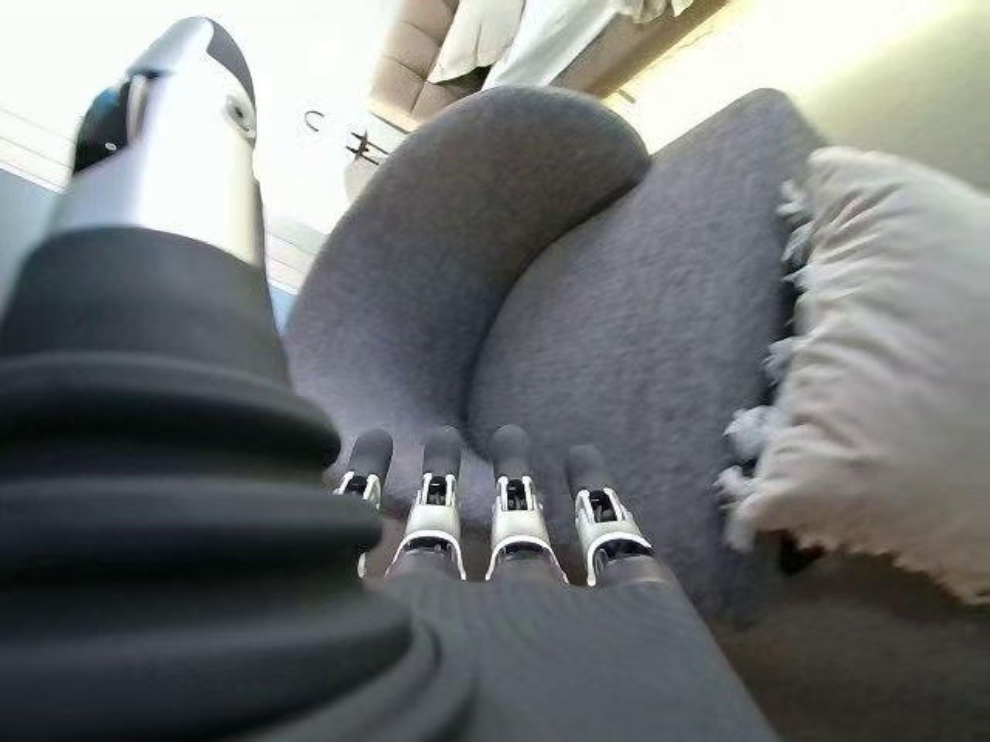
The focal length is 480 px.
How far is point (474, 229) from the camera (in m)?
0.915
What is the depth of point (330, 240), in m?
0.989
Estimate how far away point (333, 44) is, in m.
1.935
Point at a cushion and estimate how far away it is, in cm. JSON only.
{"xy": [874, 467], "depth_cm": 37.6}
